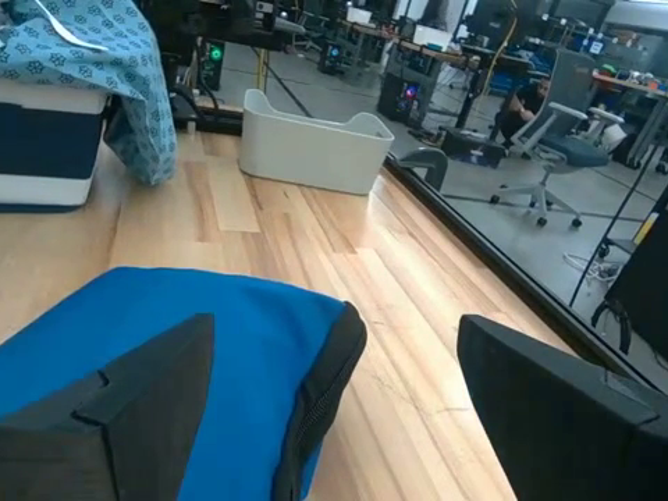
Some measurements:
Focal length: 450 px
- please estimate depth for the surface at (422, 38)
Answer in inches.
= 188.7
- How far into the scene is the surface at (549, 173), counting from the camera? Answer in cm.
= 351.5
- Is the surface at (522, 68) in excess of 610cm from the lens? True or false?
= false
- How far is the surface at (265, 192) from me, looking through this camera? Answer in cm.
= 53.8
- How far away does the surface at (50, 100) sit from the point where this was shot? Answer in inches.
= 13.1
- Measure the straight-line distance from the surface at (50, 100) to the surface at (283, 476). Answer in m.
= 0.329
